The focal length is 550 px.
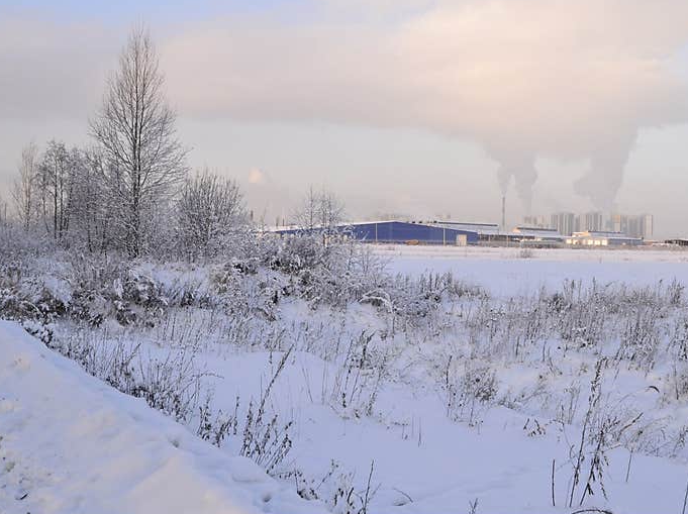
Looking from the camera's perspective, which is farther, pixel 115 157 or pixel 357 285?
pixel 115 157

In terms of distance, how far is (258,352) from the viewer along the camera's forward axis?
379 inches

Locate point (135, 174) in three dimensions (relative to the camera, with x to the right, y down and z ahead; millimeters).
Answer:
(-10446, -4166, 28425)

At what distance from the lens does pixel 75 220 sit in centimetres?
4019

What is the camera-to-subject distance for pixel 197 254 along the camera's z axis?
24.1 metres

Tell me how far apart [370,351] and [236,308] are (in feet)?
14.9

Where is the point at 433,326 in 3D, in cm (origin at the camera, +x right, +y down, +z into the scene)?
(238, 184, 1451)

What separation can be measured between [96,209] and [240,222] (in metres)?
12.2

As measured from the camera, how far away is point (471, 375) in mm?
9751

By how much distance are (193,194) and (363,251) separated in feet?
37.5

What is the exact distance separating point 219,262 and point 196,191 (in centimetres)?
883

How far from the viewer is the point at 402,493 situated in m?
4.47

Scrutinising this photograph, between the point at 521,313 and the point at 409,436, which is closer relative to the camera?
the point at 409,436

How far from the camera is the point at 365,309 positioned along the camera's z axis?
16647 mm

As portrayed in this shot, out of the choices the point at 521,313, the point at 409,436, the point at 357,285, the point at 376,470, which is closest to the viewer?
the point at 376,470

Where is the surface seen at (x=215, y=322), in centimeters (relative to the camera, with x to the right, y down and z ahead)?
(-283, 146, 1243)

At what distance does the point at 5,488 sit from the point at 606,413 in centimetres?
827

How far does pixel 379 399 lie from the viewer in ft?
25.9

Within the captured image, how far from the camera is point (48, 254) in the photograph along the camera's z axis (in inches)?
1066

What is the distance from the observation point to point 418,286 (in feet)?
61.3

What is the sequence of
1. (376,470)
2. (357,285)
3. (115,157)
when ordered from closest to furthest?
(376,470) < (357,285) < (115,157)

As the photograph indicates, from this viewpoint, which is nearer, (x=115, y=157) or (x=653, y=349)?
(x=653, y=349)

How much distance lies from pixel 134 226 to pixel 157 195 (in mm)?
1988
